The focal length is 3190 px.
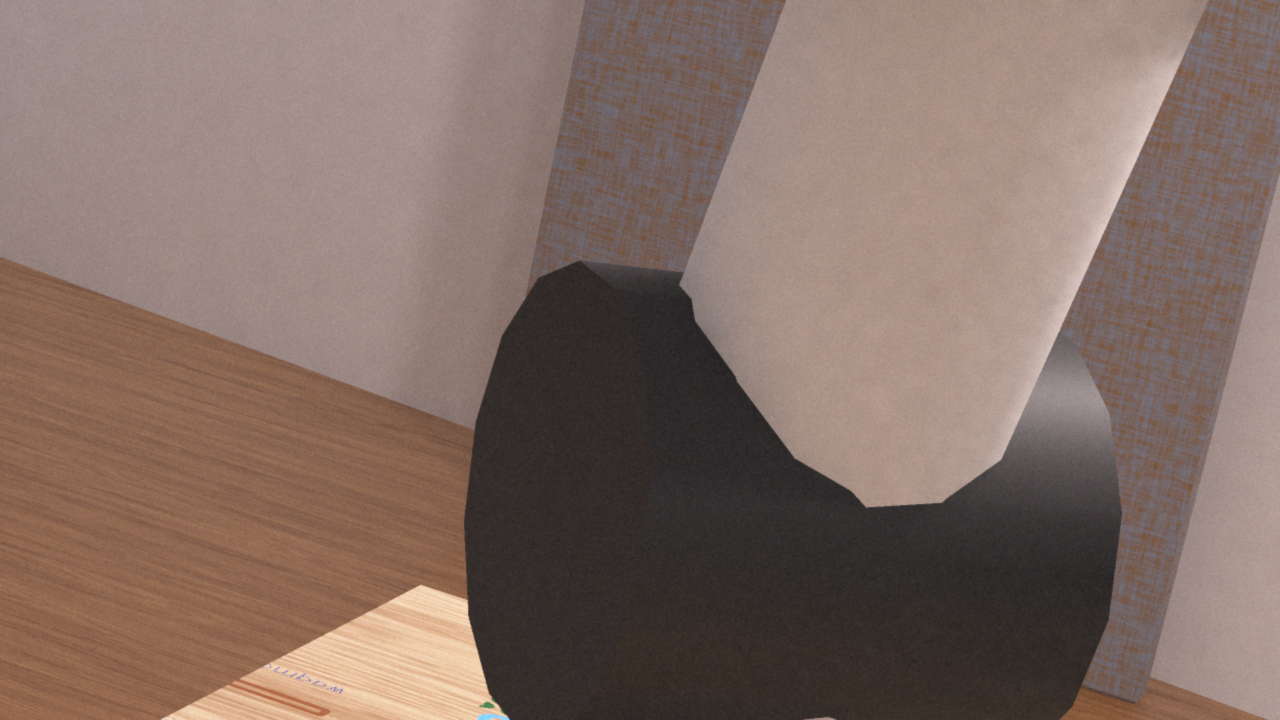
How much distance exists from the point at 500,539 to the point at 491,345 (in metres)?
3.747

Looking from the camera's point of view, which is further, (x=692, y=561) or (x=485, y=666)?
(x=485, y=666)

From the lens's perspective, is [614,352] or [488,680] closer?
[614,352]

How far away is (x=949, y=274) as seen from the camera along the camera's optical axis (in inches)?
23.92

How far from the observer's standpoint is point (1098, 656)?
387.5cm

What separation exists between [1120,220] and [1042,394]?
3162mm

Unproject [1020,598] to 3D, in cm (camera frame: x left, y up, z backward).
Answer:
(-7.8, -4.9, -65.1)

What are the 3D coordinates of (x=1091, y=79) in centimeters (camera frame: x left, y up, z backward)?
(-8.4, 5.2, -58.9)

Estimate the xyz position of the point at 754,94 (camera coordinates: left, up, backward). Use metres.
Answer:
(-0.023, 0.053, -0.631)

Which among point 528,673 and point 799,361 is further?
point 528,673

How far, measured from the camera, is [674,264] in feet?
13.102

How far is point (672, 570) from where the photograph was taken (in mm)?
619

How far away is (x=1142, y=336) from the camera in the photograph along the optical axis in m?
3.795

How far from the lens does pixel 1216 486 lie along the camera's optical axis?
12.863 feet

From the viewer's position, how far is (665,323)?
0.637 m

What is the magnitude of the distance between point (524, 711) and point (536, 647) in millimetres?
14

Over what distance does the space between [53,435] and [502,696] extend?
11.242 ft

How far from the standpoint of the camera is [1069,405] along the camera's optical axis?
0.664 metres

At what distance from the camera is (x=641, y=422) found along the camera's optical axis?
622mm

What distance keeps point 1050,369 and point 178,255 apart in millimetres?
4086

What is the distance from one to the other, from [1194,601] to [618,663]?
3.405 meters
